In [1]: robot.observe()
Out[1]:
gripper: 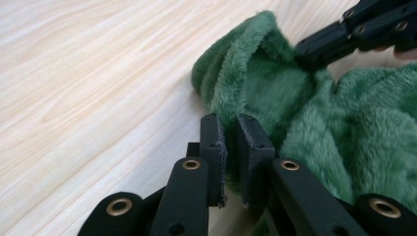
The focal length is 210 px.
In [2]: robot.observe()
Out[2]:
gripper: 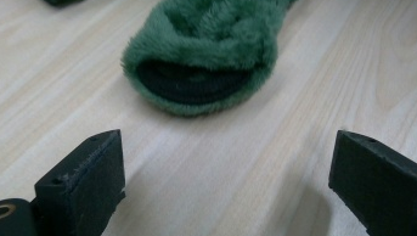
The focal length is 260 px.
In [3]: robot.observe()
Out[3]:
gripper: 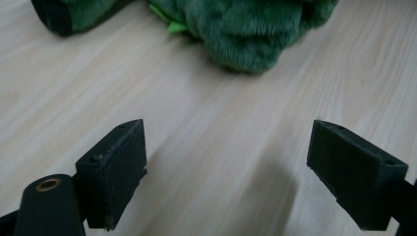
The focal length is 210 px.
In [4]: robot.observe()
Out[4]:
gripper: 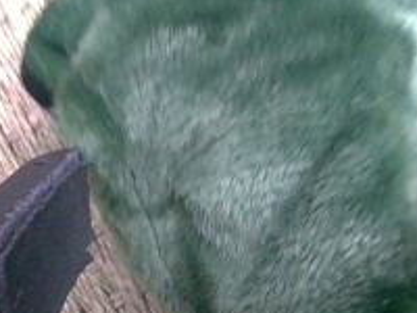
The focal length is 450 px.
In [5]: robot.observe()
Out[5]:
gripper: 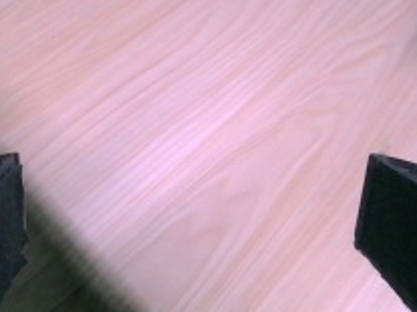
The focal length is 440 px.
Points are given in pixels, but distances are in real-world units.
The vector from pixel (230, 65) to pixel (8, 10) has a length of 20.3cm.
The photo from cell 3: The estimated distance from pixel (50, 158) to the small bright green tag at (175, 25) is 10.4cm.
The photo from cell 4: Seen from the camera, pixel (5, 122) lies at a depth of 18.7cm.
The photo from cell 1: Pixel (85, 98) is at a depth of 17.1cm.
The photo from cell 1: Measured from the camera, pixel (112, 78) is 18.2cm away.
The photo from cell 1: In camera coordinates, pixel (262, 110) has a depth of 16.0cm.
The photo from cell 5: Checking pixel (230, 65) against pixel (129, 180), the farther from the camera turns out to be pixel (230, 65).
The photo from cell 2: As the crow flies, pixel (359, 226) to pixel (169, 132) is 8.5cm.
